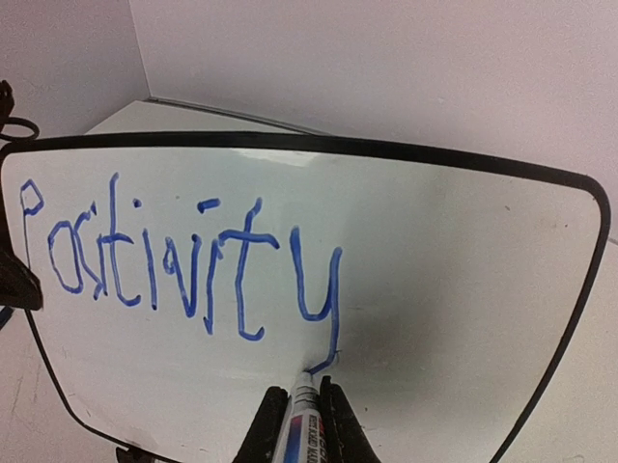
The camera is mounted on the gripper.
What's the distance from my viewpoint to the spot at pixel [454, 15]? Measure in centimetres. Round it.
About 30 cm.
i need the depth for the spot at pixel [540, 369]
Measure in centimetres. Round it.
About 13 cm.
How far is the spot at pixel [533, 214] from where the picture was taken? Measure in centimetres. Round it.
About 10 cm.
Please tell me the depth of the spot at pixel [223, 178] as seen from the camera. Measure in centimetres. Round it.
About 12 cm.
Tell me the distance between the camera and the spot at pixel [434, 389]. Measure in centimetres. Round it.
About 14 cm.
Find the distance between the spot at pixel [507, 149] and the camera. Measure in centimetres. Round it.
About 38 cm.
